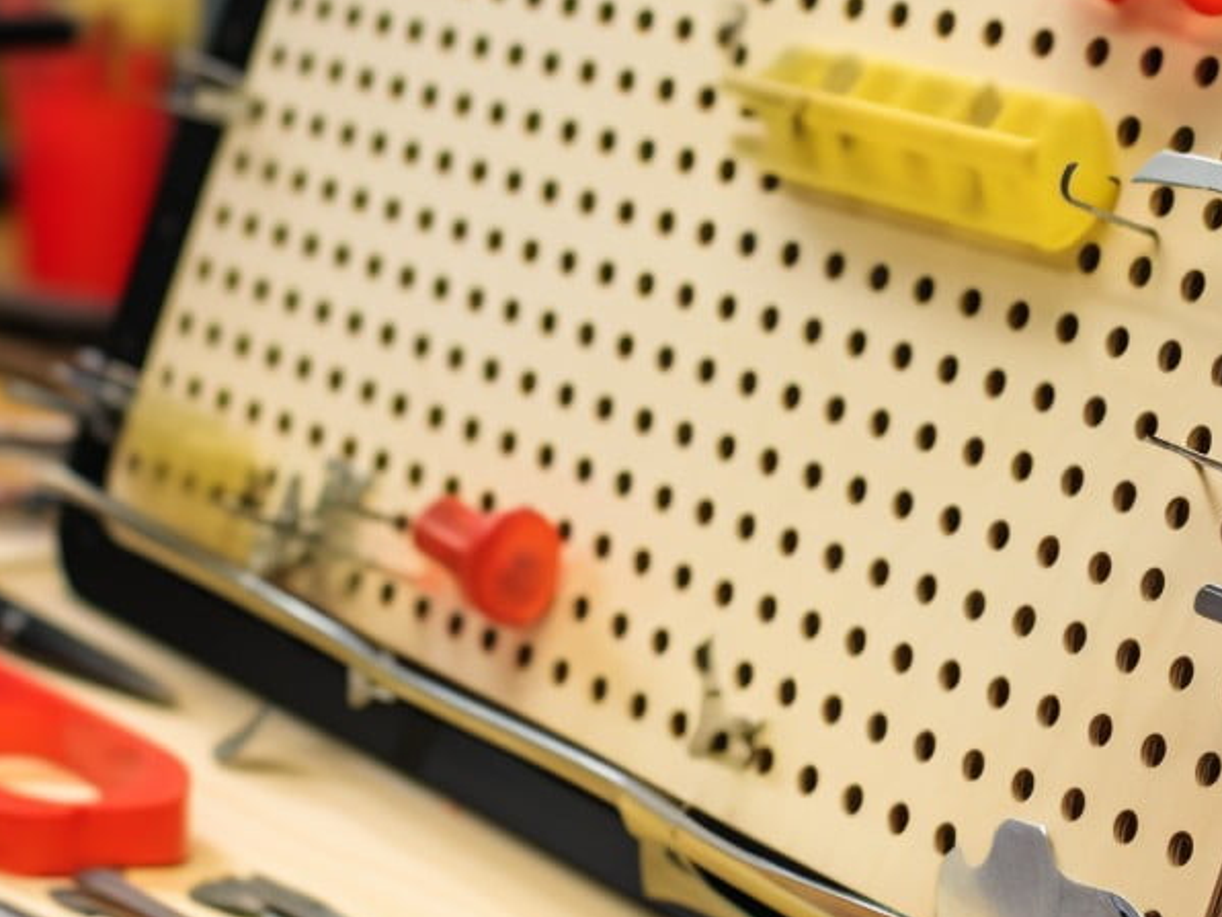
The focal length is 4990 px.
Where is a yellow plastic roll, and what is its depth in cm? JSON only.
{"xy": [935, 146], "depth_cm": 122.6}
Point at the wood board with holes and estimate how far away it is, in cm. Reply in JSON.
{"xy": [806, 339], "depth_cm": 128.1}
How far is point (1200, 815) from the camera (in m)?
1.140
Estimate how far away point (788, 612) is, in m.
1.266
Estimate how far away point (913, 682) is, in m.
1.224
